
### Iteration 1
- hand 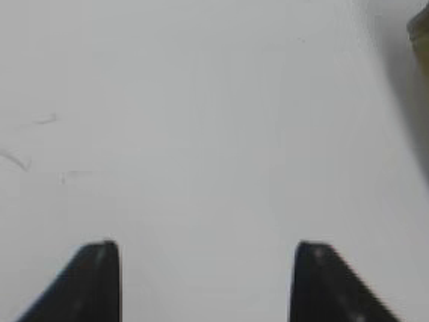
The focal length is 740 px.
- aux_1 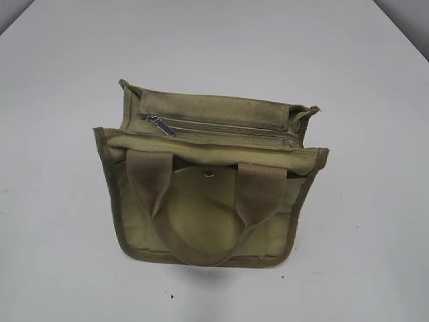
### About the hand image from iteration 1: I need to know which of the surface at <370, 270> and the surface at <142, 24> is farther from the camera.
The more distant is the surface at <142, 24>.


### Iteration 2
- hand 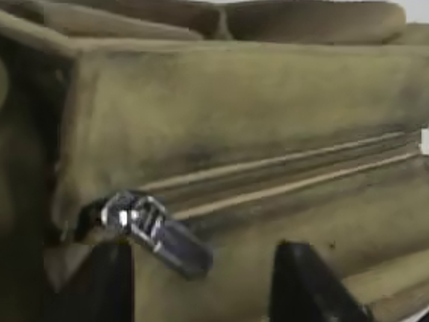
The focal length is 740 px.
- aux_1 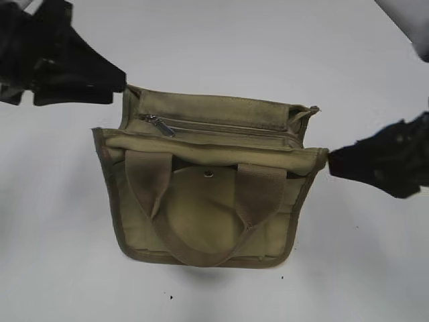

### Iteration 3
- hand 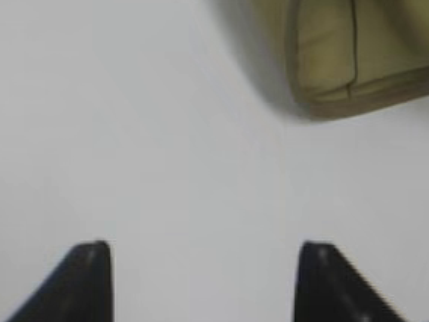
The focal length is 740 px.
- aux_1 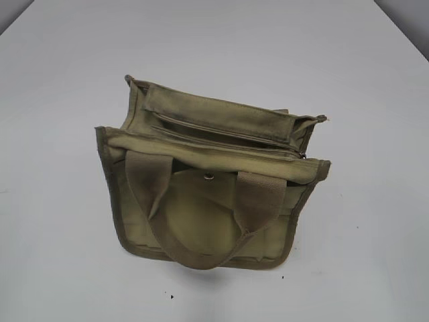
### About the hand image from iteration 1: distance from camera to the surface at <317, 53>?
The depth is 494 mm.

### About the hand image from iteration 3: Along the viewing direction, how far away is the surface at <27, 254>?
That's 373 mm.

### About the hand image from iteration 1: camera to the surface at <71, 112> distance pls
463 mm, roughly.

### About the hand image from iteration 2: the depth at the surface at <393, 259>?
Roughly 243 mm from the viewpoint.

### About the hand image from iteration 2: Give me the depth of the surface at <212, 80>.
It's roughly 172 mm from the lens.

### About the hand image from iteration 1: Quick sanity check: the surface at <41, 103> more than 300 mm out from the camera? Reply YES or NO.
YES

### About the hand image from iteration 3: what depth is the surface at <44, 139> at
About 408 mm from the camera.

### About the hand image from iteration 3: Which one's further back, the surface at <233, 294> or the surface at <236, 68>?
The surface at <236, 68>, it's more distant.

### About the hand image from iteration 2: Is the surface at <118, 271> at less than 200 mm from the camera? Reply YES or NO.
YES

